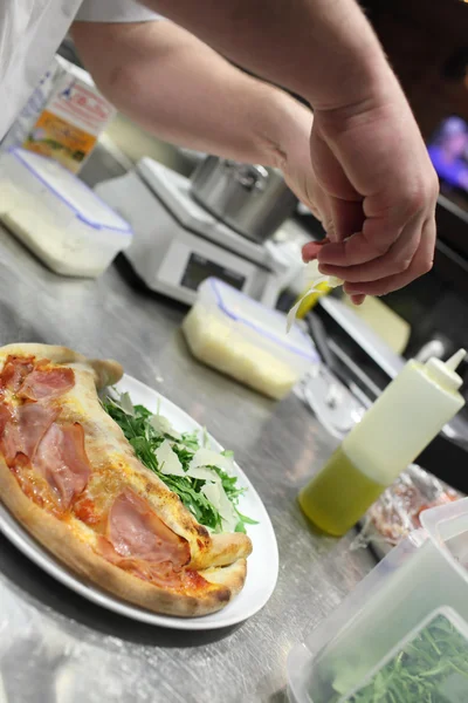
Query: The shaved parmesan at [312, 288] vs the prosciutto slice at [63, 462]: is the first one farther from the camera? Write 1 for yes and 0 for no.
Result: 1
Query: The food storage box at [247, 340] vs the spot at [246, 499]: is the first one farther from the camera? Write 1 for yes and 0 for no.
Result: 1
Query: The spot at [14, 8] vs the kitchen scale: is the first one farther from the camera? Write 1 for yes and 0 for no.
Result: 0
Query: The spot at [6, 65] vs the spot at [273, 193]: is the first one farther from the camera? Write 1 for yes and 0 for no.
Result: 0
Query: Could you tell me how far apart the food storage box at [247, 340] and the kitchen scale at [191, 239] really are (mm)? Number only.
Result: 177
Query: Determine the distance from the shaved parmesan at [312, 288] to the prosciutto slice at [63, 462]. Report lengths in mm. Number only.
Result: 341
Query: The spot at [273, 193] from the spot at [14, 8], distance (mm)? Number only.
Result: 560
